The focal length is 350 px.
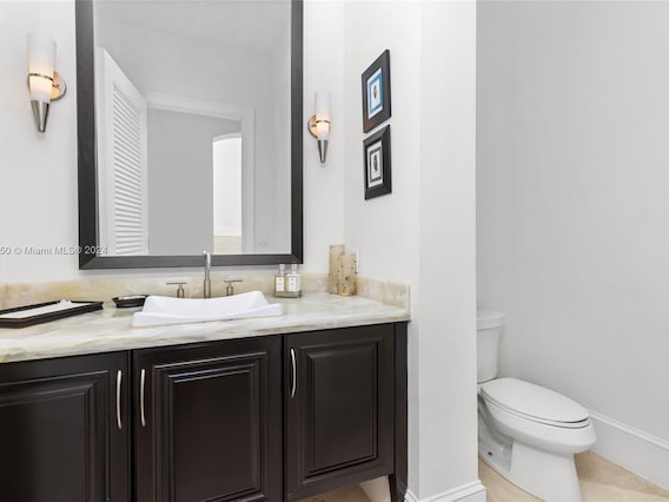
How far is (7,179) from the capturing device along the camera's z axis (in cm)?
137

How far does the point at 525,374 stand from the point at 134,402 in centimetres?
221

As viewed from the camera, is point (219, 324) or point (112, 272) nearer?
point (219, 324)

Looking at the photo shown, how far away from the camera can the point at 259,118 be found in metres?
1.79

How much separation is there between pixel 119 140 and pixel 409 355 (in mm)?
1545

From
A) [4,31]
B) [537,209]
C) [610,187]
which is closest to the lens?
[4,31]

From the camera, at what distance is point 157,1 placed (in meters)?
1.61

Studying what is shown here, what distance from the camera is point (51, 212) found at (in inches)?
56.6

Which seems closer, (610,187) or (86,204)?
(86,204)

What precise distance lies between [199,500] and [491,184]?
2.32m

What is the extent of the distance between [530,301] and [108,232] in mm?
2371

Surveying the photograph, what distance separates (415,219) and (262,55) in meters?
1.20

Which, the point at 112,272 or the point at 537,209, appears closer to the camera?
the point at 112,272

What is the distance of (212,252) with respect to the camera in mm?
1687

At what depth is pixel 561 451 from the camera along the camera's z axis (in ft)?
4.81

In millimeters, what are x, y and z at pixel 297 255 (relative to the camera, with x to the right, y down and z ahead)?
(-192, 22, 1825)

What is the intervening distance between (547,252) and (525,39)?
1.35 m

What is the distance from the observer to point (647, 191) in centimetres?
169

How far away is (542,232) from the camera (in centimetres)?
216

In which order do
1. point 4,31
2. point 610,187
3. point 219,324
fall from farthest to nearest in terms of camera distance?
point 610,187 → point 4,31 → point 219,324

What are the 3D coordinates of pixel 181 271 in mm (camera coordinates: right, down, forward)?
(-714, 97, 1646)

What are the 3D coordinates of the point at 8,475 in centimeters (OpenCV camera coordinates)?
(-86, 59, 93)

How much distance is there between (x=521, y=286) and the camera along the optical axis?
90.2 inches
